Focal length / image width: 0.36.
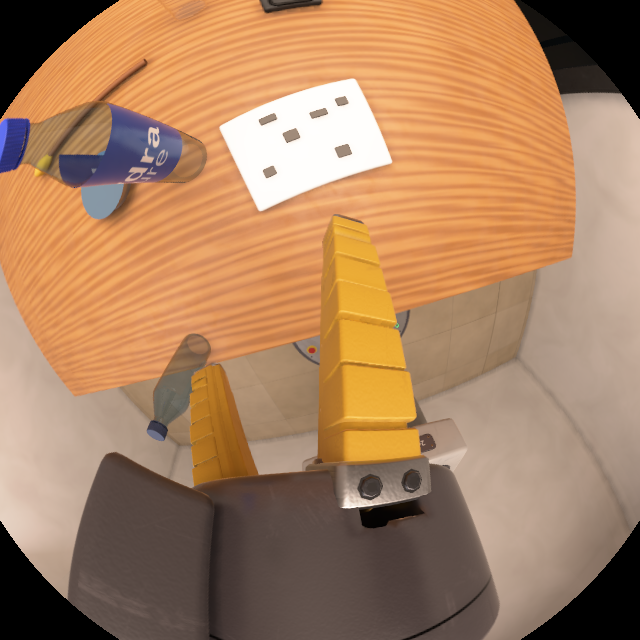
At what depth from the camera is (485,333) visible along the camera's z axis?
1461 mm

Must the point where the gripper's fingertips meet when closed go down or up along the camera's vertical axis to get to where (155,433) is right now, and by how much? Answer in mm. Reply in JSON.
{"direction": "down", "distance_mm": 141}

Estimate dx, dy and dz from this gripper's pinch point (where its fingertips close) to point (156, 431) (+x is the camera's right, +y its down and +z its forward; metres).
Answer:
(-0.215, 0.136, 0.088)

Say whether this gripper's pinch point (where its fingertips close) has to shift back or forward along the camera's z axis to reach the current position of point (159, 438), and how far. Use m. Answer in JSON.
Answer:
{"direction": "forward", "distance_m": 0.095}

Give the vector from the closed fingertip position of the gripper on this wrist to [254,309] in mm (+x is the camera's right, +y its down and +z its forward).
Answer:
(-109, -35, 254)

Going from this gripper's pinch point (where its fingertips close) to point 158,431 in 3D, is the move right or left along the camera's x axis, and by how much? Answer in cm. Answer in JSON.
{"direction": "left", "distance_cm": 21.3}

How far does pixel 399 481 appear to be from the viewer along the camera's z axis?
32 mm

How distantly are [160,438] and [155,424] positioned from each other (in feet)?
0.07

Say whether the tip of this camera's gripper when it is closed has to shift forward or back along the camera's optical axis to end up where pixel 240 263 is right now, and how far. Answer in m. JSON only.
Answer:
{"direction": "forward", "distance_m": 0.209}

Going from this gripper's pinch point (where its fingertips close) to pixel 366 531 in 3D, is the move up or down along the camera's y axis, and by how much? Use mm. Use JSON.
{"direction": "down", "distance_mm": 17}

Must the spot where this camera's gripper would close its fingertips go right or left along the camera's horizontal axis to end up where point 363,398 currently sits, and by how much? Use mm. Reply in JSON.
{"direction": "right", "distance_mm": 16}

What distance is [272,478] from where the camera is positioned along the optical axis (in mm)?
34

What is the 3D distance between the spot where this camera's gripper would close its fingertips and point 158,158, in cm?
23.6

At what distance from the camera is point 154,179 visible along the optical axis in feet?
0.58

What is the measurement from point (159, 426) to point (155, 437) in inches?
0.91

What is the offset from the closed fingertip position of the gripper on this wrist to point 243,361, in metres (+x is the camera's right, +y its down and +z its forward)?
(-0.473, 0.245, 1.218)

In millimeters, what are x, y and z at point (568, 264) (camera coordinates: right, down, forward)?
(1736, -388, 863)

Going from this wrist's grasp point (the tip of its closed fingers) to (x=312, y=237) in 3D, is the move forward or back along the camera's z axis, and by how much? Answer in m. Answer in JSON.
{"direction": "forward", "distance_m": 0.200}

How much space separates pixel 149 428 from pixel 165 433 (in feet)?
0.08

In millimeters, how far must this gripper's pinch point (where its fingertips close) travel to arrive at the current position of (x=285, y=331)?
289
